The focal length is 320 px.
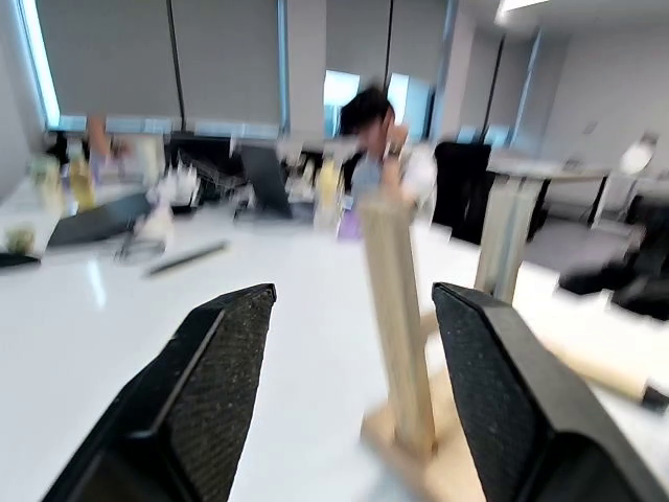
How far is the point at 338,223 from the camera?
0.901m

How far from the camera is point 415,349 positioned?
0.231 meters

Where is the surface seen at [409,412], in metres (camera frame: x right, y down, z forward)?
(0.053, 0.114, 0.254)

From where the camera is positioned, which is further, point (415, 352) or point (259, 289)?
point (415, 352)

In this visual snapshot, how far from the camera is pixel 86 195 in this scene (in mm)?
955

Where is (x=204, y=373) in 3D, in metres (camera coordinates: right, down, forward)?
(-0.026, 0.020, 0.060)

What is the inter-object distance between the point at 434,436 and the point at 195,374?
26.8 cm

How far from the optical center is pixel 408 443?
10.61 inches

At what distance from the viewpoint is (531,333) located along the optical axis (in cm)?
6.5

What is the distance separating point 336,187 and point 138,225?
0.516 m

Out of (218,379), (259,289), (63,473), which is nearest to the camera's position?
(63,473)

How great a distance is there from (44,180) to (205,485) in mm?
1284

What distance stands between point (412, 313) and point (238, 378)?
163 millimetres

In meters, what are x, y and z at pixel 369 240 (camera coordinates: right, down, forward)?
(0.018, -0.020, 0.211)

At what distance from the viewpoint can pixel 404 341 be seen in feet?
0.748

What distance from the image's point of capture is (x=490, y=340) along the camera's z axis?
6.4 centimetres

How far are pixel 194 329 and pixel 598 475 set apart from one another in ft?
0.242

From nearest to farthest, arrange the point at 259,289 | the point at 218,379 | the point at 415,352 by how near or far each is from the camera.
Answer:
1. the point at 218,379
2. the point at 259,289
3. the point at 415,352

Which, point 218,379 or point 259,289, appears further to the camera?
point 259,289

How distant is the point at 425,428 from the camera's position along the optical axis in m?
0.259

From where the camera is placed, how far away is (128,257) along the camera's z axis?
2.267 feet

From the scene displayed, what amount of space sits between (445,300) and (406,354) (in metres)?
0.153
